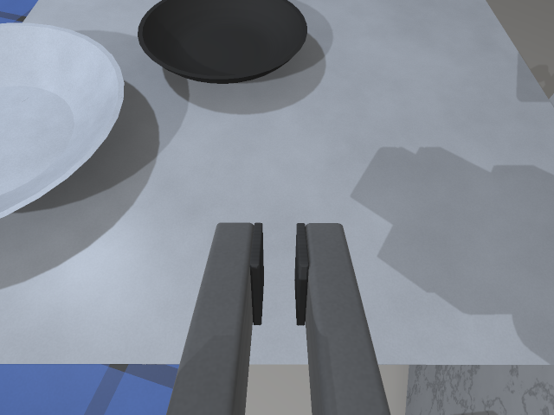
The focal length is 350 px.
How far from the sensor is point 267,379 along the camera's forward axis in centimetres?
91.3

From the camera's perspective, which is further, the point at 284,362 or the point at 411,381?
the point at 411,381

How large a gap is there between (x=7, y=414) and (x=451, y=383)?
758 mm

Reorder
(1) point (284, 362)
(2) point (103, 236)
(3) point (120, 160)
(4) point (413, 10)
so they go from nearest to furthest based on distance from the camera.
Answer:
1. (1) point (284, 362)
2. (2) point (103, 236)
3. (3) point (120, 160)
4. (4) point (413, 10)

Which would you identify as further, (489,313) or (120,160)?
(120,160)

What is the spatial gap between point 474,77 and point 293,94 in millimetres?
127

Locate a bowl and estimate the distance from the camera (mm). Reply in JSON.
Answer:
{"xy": [222, 37], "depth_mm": 251}

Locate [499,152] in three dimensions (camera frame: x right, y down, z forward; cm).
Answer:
(12.9, -3.2, 20.3)

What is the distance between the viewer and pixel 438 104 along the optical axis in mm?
224

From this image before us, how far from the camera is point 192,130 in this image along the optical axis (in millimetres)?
206

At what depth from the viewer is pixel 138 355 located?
0.138 metres

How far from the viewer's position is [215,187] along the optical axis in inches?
7.24

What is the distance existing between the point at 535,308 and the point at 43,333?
8.19 inches

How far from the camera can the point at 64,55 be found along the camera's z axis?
21.5 centimetres

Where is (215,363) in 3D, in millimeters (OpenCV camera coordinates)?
(-10, 26, 58)

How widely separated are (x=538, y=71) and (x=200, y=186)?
2065mm

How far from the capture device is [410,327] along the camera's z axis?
0.482ft

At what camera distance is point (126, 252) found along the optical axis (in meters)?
0.162
